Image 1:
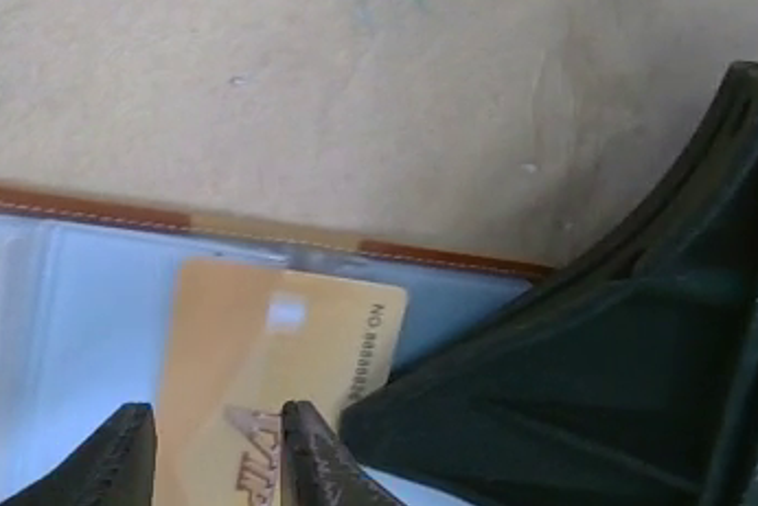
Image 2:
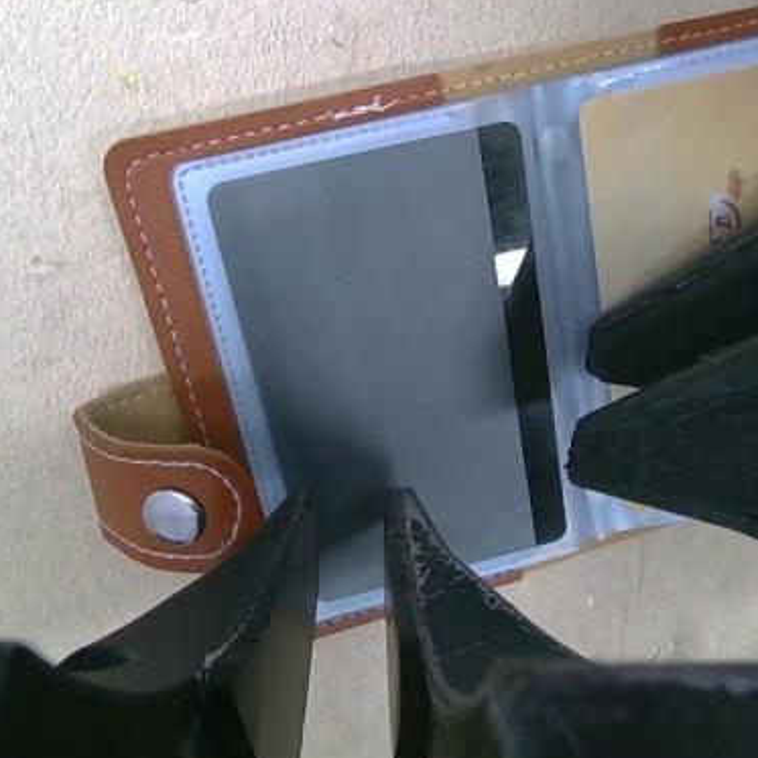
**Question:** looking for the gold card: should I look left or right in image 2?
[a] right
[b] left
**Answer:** a

